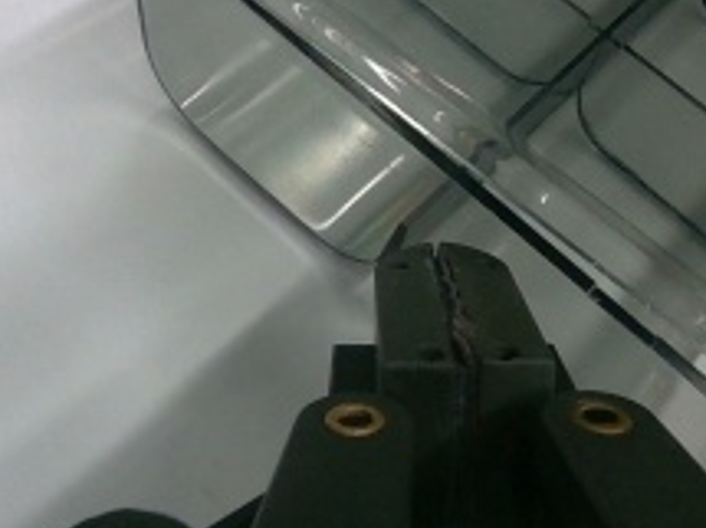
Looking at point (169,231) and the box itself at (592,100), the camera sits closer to point (169,231).
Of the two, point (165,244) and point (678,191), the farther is point (678,191).
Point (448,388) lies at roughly 7.6 cm from the camera.
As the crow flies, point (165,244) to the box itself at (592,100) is 10.4 cm.
